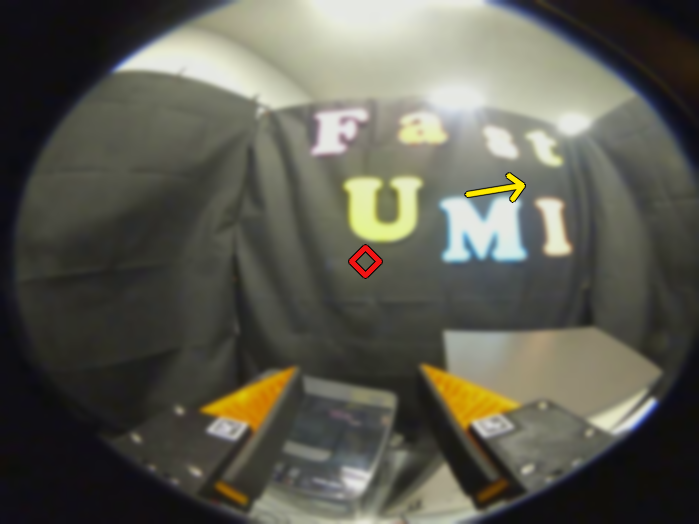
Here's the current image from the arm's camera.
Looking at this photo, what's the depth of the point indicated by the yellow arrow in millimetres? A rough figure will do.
About 795 mm.
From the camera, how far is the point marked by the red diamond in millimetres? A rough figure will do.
About 965 mm.
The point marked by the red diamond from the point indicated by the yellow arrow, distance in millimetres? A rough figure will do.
About 809 mm.
